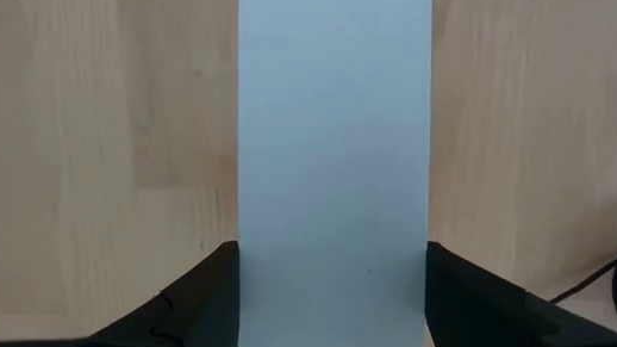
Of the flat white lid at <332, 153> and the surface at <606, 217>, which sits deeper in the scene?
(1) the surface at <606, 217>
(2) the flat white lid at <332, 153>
(1) the surface at <606, 217>
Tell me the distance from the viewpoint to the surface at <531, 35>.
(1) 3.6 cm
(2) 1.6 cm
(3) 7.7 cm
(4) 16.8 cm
(4) 16.8 cm
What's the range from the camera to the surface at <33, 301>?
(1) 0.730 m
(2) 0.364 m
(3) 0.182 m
(3) 0.182 m
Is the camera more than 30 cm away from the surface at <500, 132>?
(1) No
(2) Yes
(1) No
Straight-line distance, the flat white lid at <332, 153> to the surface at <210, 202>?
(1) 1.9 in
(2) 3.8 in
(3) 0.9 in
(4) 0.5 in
(2) 3.8 in
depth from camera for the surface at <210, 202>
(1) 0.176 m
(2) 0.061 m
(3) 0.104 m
(1) 0.176 m
